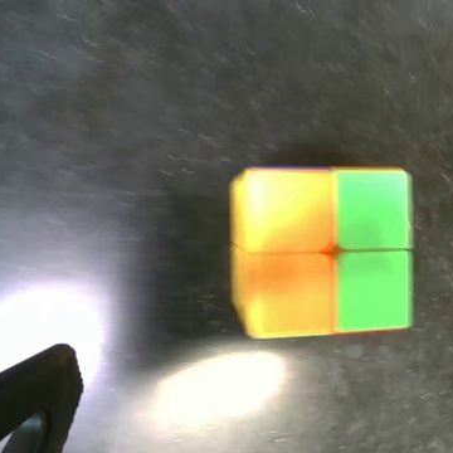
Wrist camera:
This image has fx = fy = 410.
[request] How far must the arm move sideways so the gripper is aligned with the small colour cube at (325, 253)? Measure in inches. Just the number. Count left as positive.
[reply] -0.5
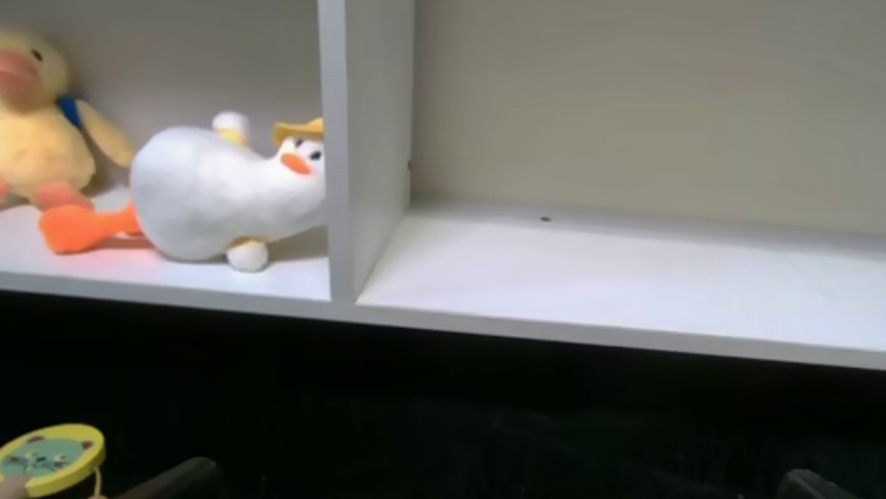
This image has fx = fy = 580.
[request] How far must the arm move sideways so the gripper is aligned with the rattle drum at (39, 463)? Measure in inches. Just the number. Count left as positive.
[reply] +9.5
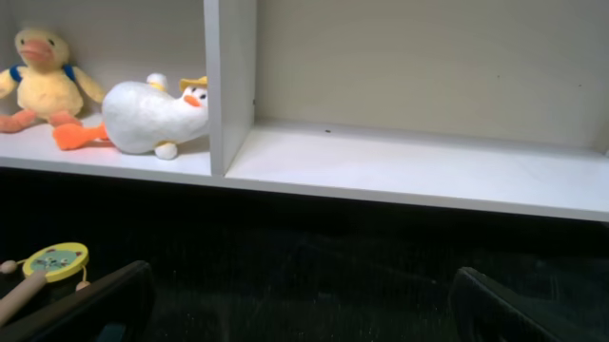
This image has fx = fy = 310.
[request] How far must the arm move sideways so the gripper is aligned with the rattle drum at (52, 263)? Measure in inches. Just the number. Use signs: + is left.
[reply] +9.5
